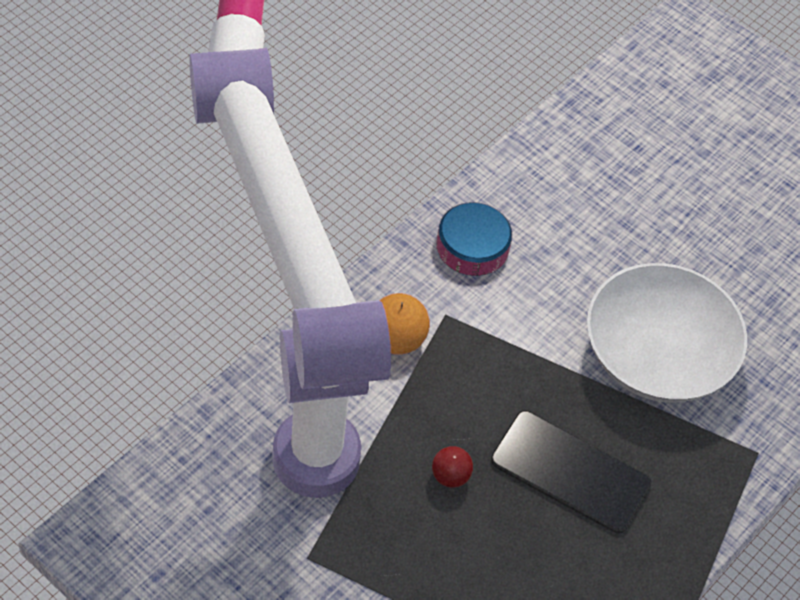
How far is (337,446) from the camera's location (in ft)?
5.668

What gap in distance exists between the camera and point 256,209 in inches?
61.86

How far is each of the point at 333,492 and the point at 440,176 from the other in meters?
1.163

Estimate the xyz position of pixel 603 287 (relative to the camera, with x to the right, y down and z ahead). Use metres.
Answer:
(0.224, -0.014, 1.875)

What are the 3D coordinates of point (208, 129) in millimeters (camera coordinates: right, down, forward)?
(-322, -286, 2857)

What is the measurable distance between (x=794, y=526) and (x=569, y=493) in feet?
2.816

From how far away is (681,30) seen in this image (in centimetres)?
218.0

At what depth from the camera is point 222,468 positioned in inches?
69.95

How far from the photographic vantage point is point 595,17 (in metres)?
3.072

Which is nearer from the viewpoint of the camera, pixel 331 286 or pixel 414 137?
pixel 331 286

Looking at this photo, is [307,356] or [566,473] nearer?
[307,356]

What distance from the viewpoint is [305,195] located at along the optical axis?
5.149ft

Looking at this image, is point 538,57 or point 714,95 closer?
point 714,95

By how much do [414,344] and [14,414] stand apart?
0.913m

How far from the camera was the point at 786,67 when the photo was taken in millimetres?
2159

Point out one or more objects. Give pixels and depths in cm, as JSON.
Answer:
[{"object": "ball", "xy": [452, 466], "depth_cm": 175.2}, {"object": "can", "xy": [474, 239], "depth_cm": 192.5}]

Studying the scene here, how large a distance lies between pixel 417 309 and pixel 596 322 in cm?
20.2

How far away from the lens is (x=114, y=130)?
2.840 metres
